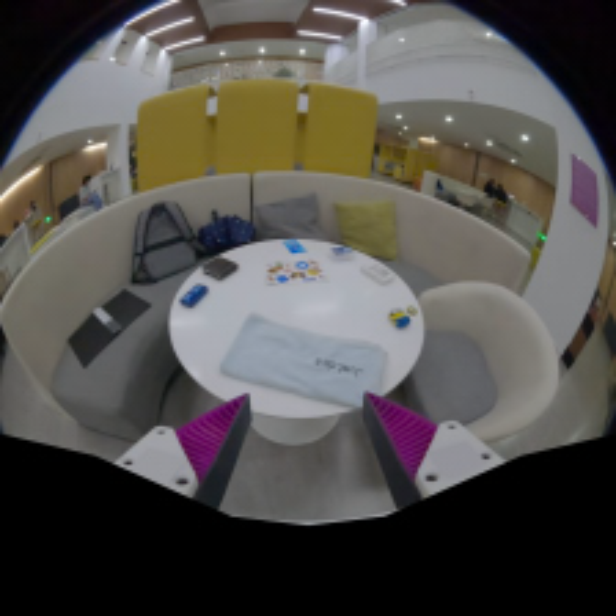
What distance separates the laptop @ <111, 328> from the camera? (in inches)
That's 33.0in.

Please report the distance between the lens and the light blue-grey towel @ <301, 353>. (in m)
About 0.581m from the camera.

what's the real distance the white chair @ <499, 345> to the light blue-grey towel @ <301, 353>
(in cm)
I'd say 88.6cm.

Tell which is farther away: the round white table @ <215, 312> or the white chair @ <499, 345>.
That would be the white chair.

